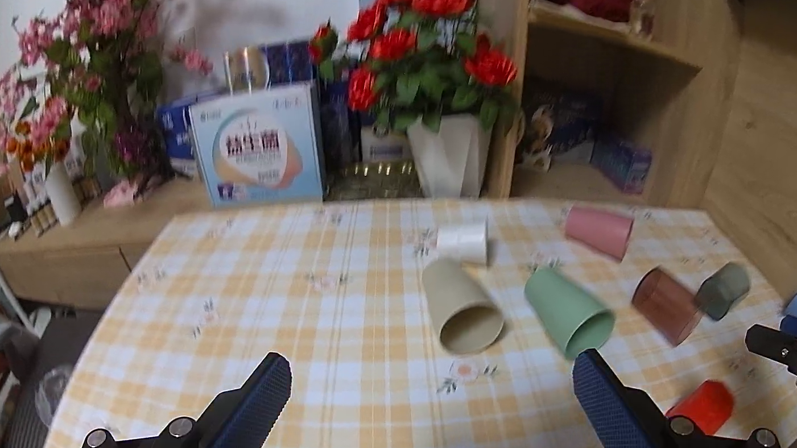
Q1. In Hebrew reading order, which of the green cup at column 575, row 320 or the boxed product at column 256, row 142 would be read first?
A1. the green cup

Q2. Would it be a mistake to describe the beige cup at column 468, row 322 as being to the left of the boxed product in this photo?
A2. yes

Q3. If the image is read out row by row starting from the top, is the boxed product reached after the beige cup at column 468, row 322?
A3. no

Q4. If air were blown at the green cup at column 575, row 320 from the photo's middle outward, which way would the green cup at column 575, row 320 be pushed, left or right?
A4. right

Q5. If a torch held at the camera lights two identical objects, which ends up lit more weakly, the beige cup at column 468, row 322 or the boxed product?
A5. the boxed product

